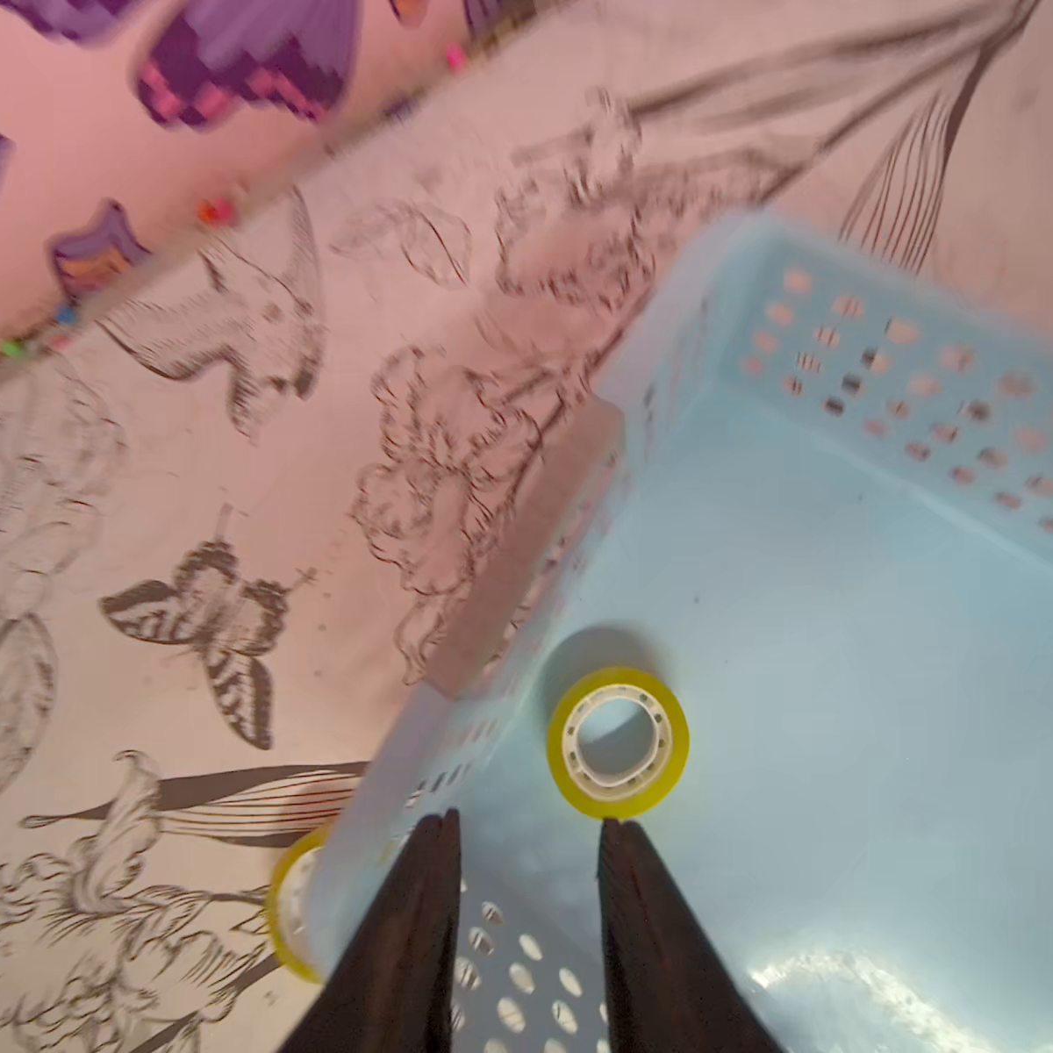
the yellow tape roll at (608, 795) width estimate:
4.9 centimeters
